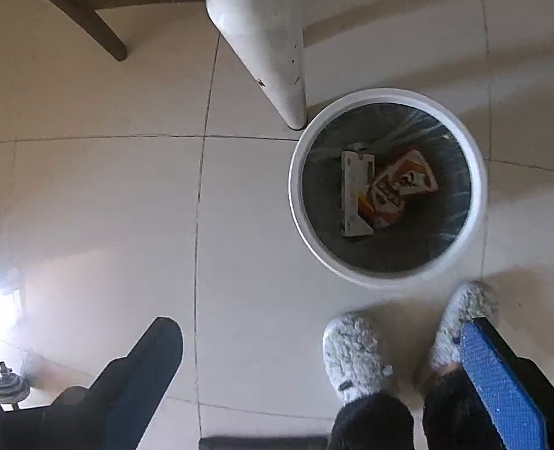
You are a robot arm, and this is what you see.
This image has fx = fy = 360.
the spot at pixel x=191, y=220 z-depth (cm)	70.8
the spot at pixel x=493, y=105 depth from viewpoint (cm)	62.3
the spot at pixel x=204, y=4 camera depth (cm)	69.0
